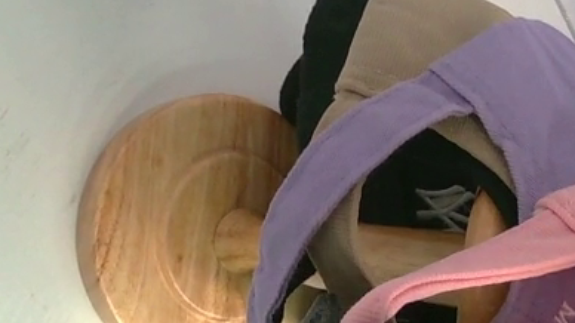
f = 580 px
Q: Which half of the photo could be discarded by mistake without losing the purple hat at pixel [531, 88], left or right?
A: Left
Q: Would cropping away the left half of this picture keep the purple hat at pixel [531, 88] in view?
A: Yes
